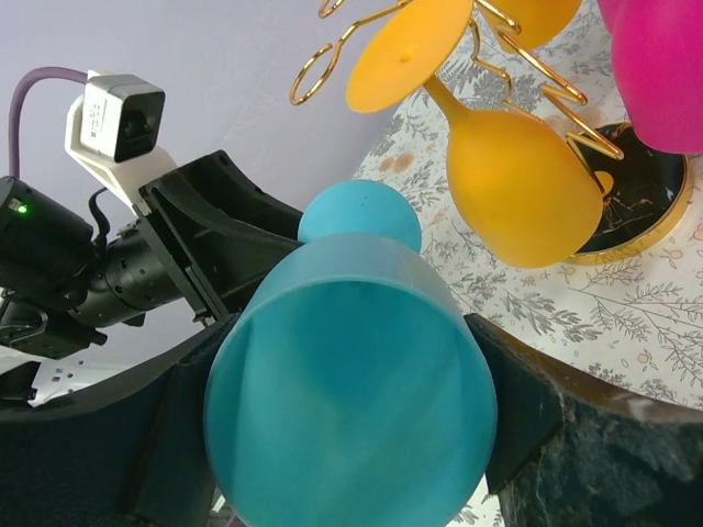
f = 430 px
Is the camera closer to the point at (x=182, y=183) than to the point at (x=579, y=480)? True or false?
false
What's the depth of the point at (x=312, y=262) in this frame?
109 mm
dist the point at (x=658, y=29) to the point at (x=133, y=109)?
280 mm
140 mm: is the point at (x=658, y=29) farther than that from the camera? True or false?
true
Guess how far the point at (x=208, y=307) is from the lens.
254 mm
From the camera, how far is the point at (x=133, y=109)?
238 mm
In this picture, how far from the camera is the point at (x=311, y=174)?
820 mm
